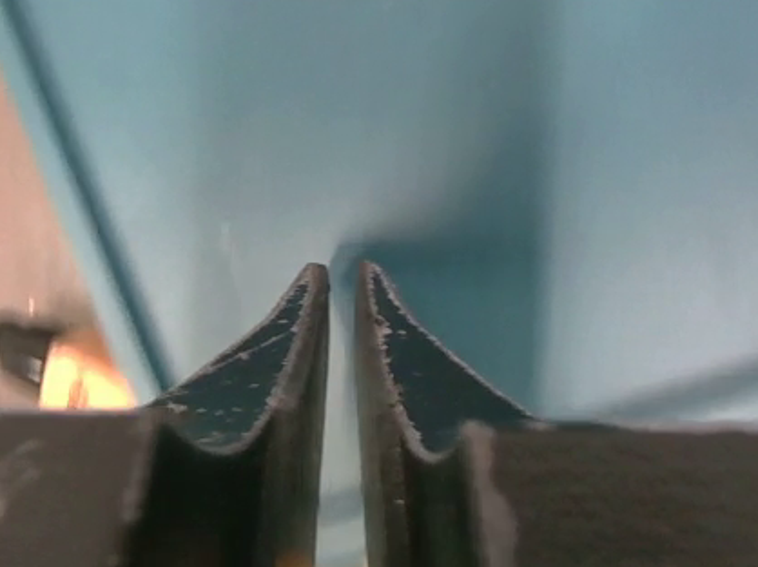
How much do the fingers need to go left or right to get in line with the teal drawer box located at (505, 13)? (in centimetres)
3.4 centimetres to the right
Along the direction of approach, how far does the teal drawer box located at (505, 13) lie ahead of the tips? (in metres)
around 0.039 metres
